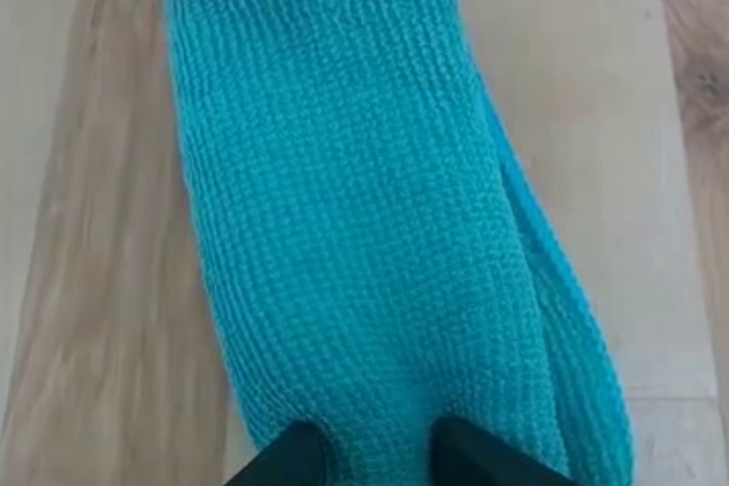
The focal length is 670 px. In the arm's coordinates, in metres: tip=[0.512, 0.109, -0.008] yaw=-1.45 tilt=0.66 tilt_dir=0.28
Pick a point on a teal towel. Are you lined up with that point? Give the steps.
Teal towel: at (401, 313)
Where the gripper would land if lowered straight down: (378, 442)
Error right in the image ≈ 0.005 m
Error up in the image ≈ 0.022 m
Image right, in the arm's axes = (cos(yaw), sin(yaw)) = (cos(-1.45), sin(-1.45)) = (0.121, -0.993)
Image up, in the arm's axes = (-sin(yaw), cos(yaw)) = (0.993, 0.121)
Move = error right * image right + error up * image up = 0.005 * (0.121, -0.993) + 0.022 * (0.993, 0.121) = (0.022, -0.002) m
New position = tip + move = (0.512, 0.109) + (0.022, -0.002) = (0.534, 0.107) m
Length of the move = sqrt(0.022^2 + (-0.002)^2) = 0.022 m
Lined up (within 0.02 m)? 0.022 >= 0.02, so no
